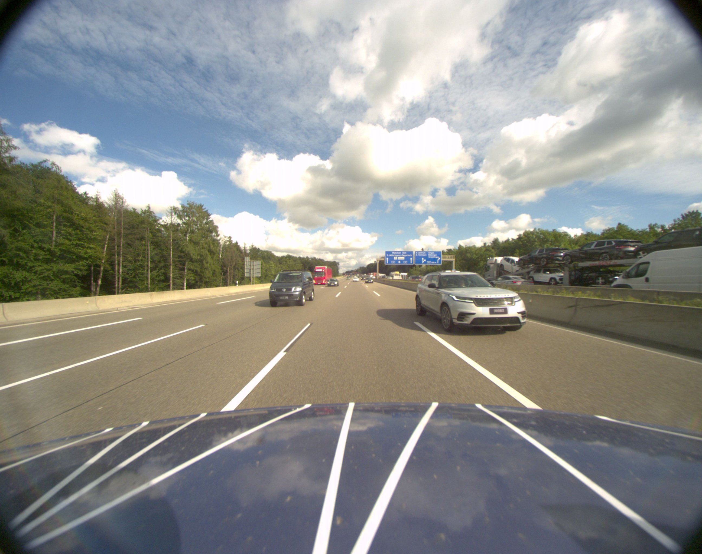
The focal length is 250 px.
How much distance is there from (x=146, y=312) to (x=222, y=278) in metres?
61.3

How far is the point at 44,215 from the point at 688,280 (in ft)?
189

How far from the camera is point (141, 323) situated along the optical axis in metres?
9.94

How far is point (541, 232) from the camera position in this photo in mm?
52510

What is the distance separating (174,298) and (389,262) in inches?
2547

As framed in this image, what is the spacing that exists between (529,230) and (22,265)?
269ft

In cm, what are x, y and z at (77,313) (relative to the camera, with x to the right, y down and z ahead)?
(-1379, 168, 1237)

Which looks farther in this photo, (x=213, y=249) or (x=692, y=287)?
(x=213, y=249)

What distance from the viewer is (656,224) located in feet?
213

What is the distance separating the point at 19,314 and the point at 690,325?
21.2 m

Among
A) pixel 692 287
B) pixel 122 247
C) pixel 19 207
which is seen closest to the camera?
pixel 692 287

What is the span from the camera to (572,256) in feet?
63.0

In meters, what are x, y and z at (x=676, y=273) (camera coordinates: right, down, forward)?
(12.95, -0.25, 9.84)

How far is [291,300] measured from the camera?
13.2 metres

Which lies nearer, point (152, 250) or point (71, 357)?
point (71, 357)

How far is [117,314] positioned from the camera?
42.9ft

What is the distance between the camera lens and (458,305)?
841cm

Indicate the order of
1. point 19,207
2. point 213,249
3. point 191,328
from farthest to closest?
point 213,249, point 19,207, point 191,328

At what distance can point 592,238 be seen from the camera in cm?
6831

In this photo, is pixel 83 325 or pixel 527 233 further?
pixel 527 233

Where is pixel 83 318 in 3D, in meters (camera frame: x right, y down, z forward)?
(-12.94, 1.87, 11.85)

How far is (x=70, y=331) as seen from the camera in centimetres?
876

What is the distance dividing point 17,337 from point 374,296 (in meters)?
17.6
